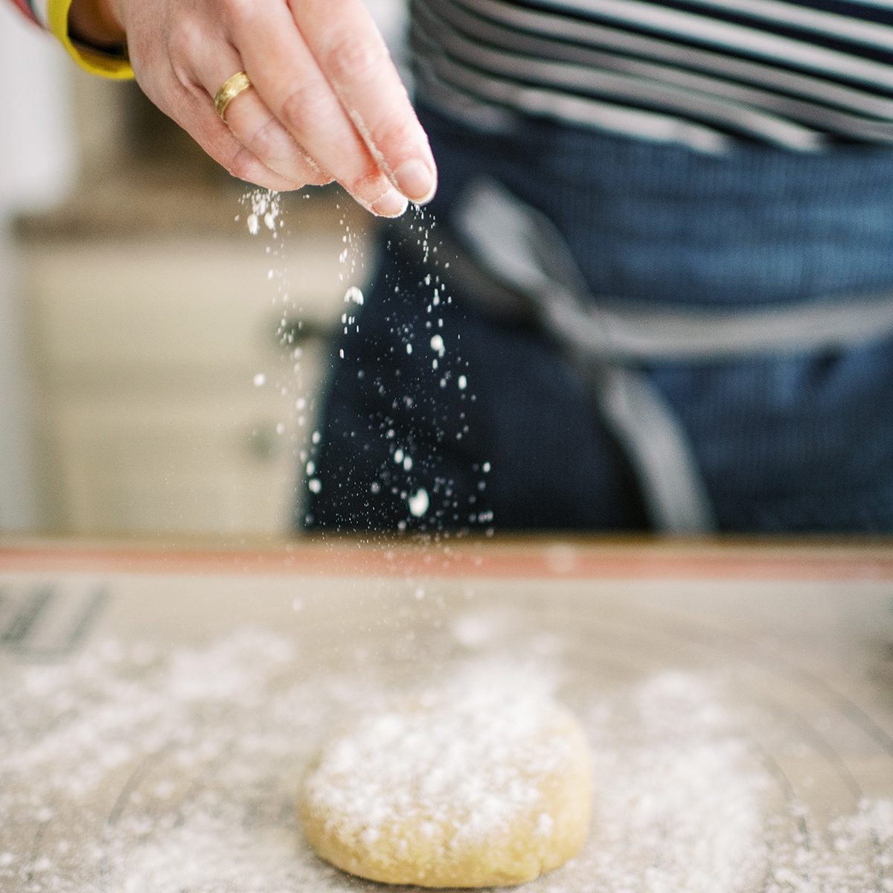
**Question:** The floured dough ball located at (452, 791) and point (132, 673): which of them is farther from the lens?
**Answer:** point (132, 673)

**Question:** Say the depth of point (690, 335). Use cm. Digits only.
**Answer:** 68.2

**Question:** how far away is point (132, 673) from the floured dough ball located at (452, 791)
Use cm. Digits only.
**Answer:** 15.1

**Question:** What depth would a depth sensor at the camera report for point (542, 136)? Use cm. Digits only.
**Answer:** 68.2

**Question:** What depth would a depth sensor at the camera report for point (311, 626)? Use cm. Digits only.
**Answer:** 61.2

